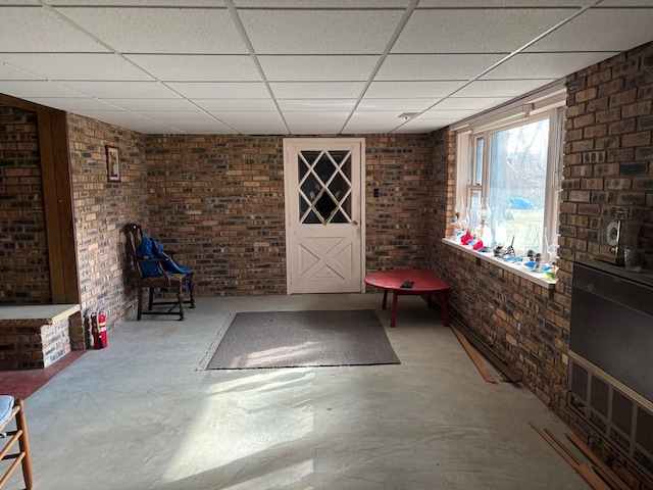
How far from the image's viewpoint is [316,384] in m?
3.60

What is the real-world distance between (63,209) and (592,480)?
15.0 ft

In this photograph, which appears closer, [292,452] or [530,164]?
[292,452]

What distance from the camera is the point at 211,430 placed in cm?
296

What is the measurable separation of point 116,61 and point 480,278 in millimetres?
3650

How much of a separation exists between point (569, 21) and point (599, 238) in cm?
124

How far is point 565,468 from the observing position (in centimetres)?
252

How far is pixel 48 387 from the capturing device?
362 cm

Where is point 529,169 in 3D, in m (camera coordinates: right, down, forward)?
(1.78, -0.66, 3.95)

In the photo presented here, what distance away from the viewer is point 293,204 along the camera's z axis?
6.45m

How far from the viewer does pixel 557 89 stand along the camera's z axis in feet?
10.3

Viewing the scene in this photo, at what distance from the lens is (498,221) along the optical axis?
464 cm

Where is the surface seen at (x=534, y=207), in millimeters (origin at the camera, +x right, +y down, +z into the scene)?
(1799, -323, 3896)

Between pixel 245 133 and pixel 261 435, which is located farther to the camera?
pixel 245 133

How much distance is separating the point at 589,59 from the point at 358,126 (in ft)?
10.3

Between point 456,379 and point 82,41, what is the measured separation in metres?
3.38

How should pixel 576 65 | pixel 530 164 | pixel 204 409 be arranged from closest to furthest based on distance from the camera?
pixel 576 65, pixel 204 409, pixel 530 164

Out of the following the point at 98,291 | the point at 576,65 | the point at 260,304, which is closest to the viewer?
the point at 576,65

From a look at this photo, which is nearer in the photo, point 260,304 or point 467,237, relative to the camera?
point 467,237

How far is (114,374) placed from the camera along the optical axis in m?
3.85

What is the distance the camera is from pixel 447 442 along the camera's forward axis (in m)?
2.76

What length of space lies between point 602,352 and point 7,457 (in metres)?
3.15

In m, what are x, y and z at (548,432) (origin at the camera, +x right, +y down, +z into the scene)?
(1.41, 1.19, 2.86)
